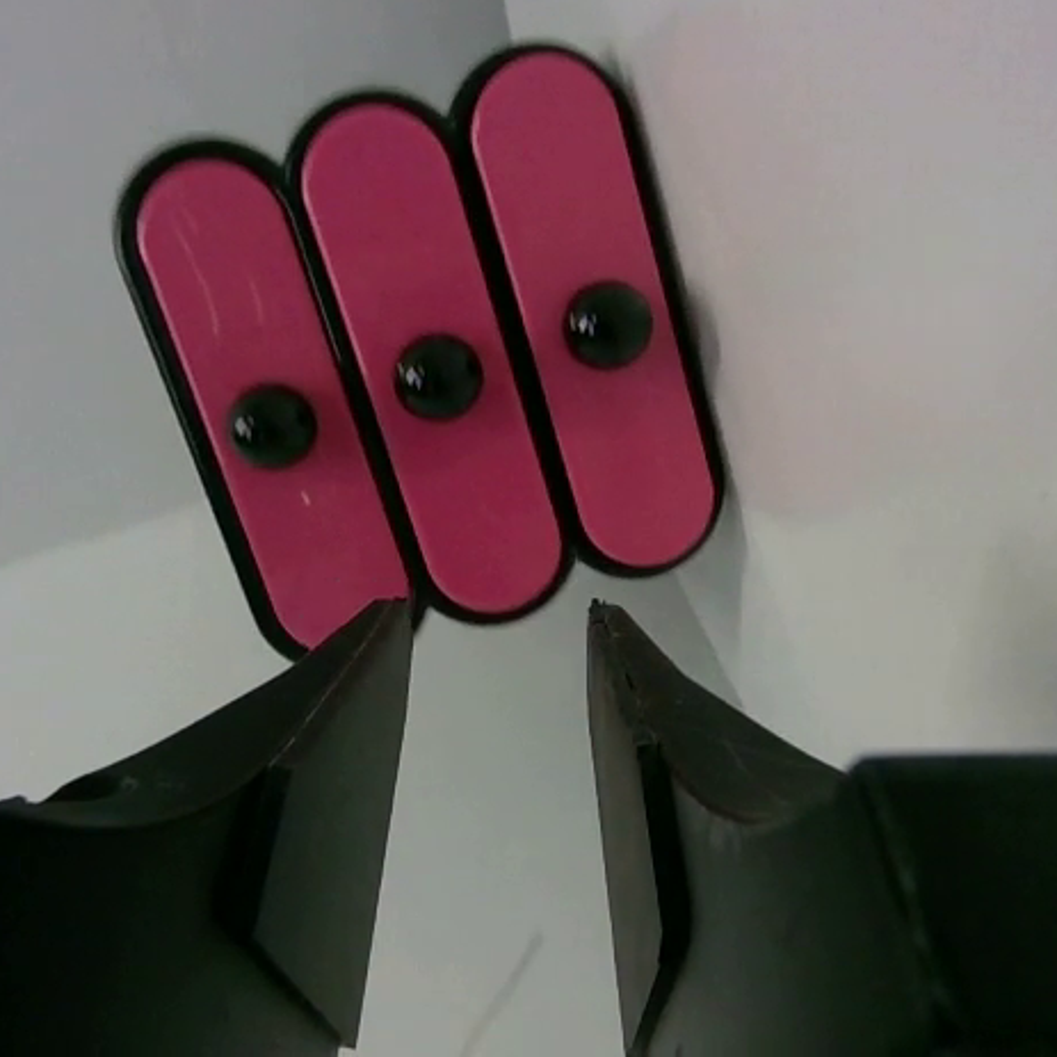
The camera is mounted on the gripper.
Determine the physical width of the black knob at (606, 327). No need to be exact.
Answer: 3 cm
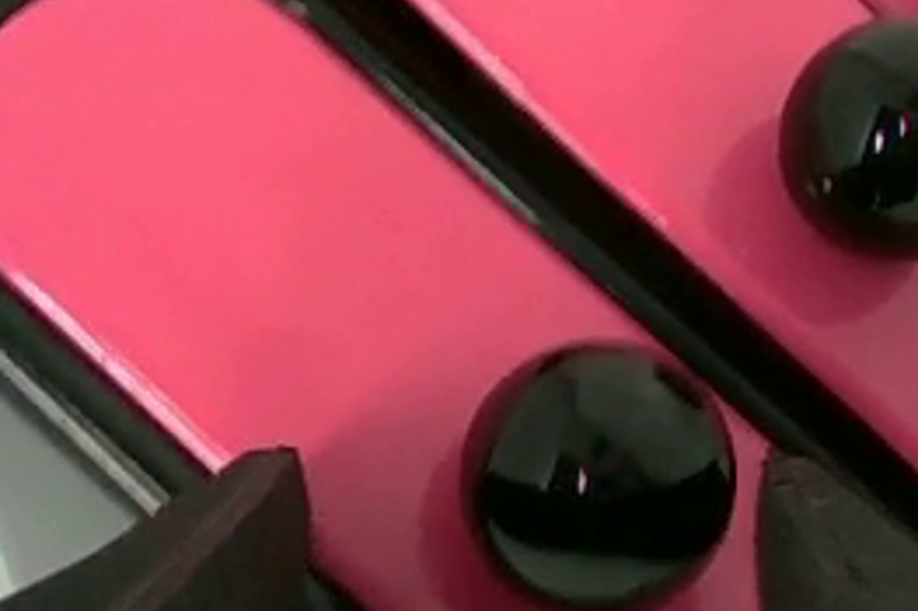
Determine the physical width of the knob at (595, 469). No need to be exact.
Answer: 3 cm
